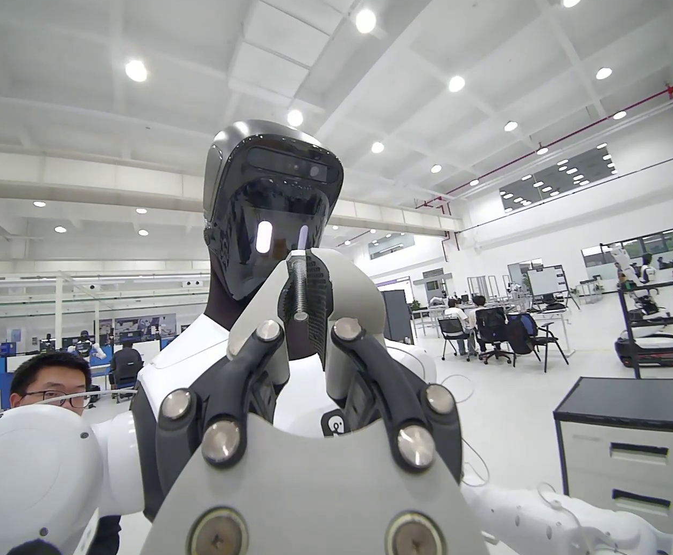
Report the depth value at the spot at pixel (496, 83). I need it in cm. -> Roughly 391.7 centimetres.
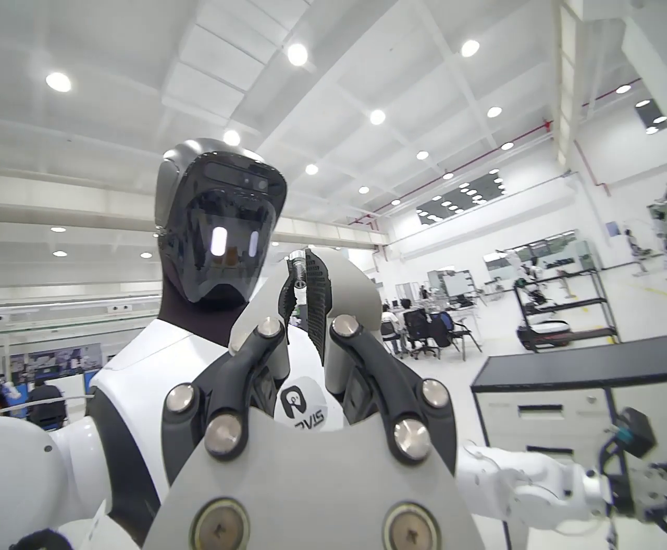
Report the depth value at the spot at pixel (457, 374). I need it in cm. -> Roughly 333.4 centimetres.
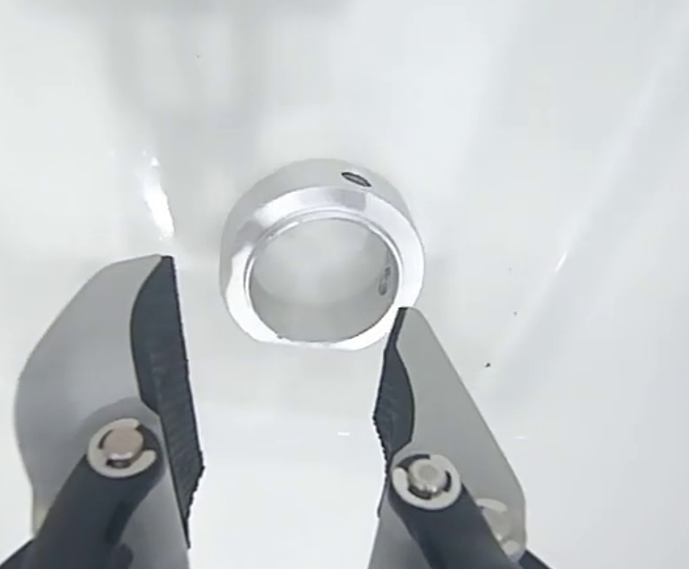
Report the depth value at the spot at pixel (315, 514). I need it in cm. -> Roughly 22.5 centimetres.
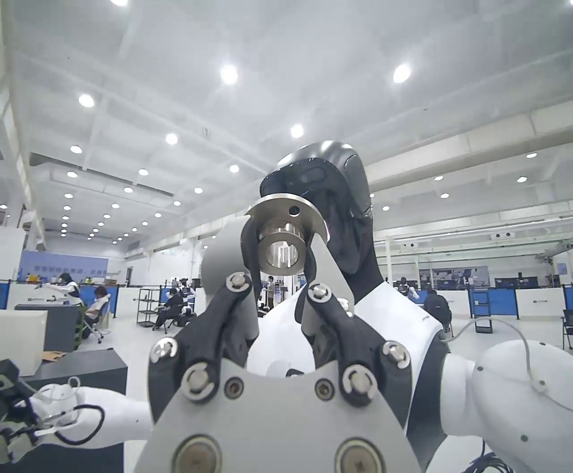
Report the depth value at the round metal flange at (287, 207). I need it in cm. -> Roughly 13.3 centimetres.
